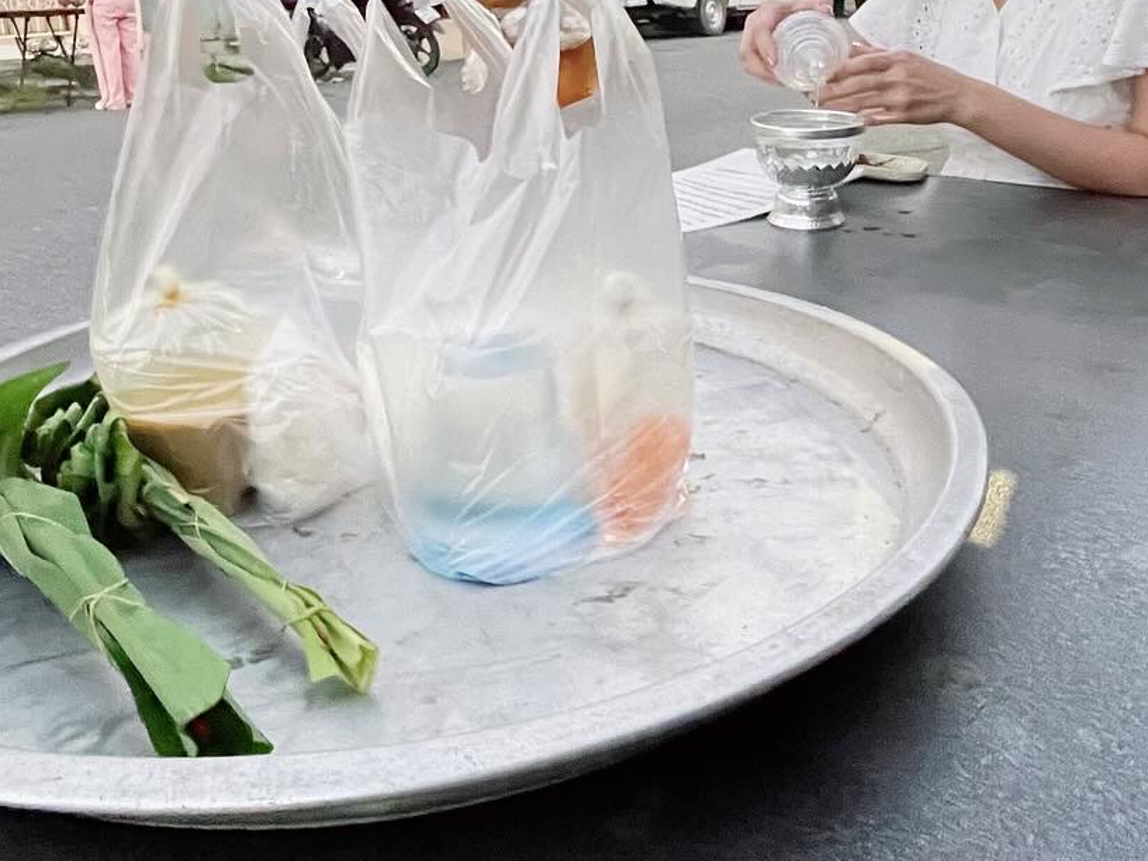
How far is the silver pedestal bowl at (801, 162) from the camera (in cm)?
133.3
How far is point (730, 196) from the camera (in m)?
1.501
